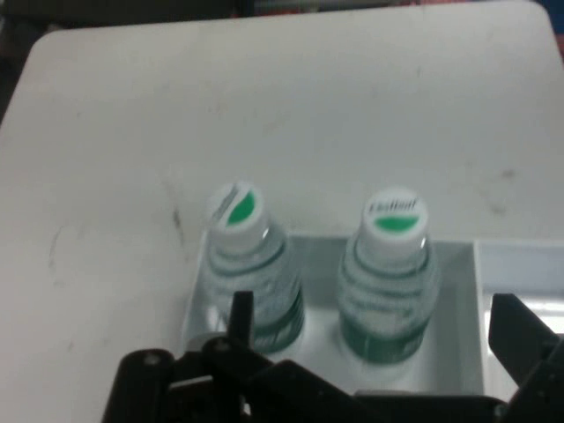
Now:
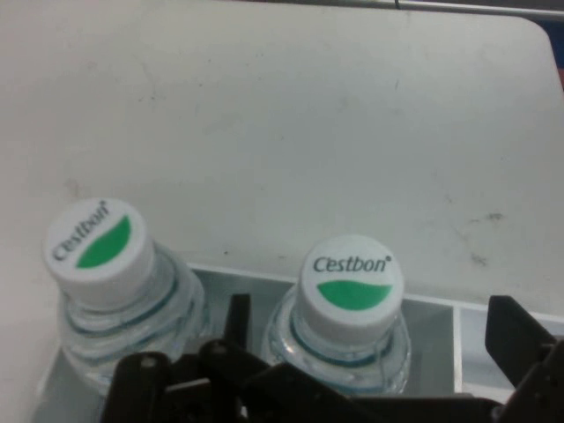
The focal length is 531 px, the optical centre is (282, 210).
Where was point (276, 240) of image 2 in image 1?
[331, 210]
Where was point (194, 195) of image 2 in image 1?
[262, 181]
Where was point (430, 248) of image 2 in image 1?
[456, 204]
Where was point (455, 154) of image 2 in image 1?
[472, 126]
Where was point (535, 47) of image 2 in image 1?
[536, 25]
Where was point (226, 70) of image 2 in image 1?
[274, 76]
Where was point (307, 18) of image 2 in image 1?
[336, 23]
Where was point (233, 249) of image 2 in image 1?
[298, 220]
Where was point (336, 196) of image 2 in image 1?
[376, 170]
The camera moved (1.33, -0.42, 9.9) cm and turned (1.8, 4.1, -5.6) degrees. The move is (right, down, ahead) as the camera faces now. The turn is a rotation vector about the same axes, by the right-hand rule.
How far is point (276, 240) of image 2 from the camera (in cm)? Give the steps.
Match in image 1: (331, 210)
Lens distortion: small
Without the rotation = (331, 210) rotated by (-1.8, -4.1, 5.6) degrees = (292, 230)
Disparity in x = 292 − 276 = 16 px
Pixels from centre = 292 − 282 = 10 px
Depth = (focal length × move right − pixels from centre × move ahead) ÷ disparity = (531 × 1.33 − 10 × 9.9) ÷ 16 = (706.23 − 99) ÷ 16 = 607.23 ÷ 16 = 38.0 cm
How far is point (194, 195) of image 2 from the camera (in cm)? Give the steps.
Match in image 1: (262, 181)
Lens distortion: small
Without the rotation = (262, 181) rotated by (-1.8, -4.1, 5.6) degrees = (226, 194)
Disparity in x = 226 − 194 = 32 px
Pixels from centre = 226 − 282 = -56 px
Depth = (focal length × move right − pixels from centre × move ahead) ÷ disparity = (531 × 1.33 − (-56) × 9.9) ÷ 32 = (706.23 − (-554.4)) ÷ 32 = 1260.63 ÷ 32 = 39.4 cm
